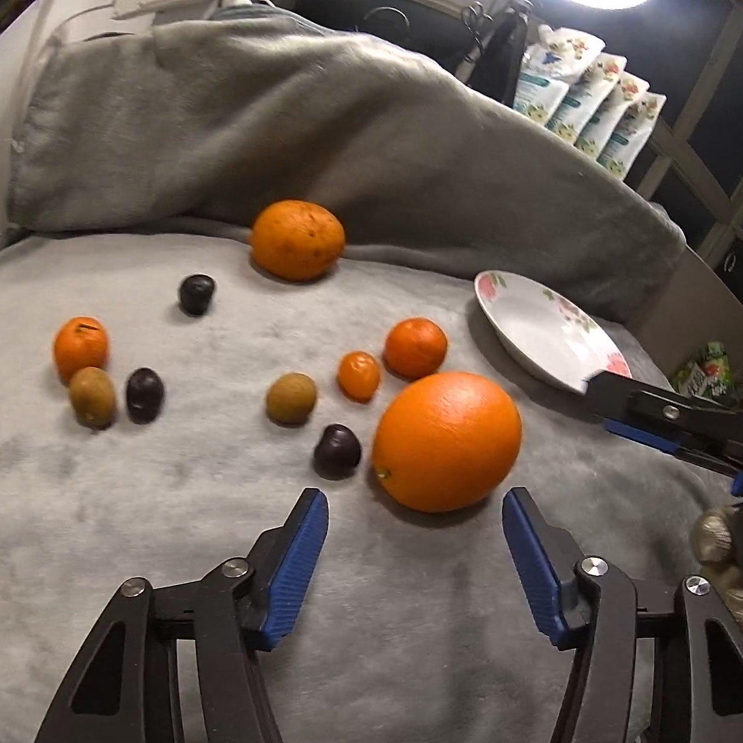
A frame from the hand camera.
[INFO] farther target (the white floral-rimmed plate, the mandarin): the white floral-rimmed plate
[INFO] the big smooth orange located at column 447, row 440 measured width: 73 millimeters
[INFO] far object the big smooth orange located at column 447, row 440 vs the duller speckled orange located at column 297, row 239: the duller speckled orange
[INFO] the grey fleece blanket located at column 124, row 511 range from camera: 114 millimeters
[INFO] 3D distance between the duller speckled orange located at column 297, row 239 and the white floral-rimmed plate located at column 545, row 337: 250 millimeters
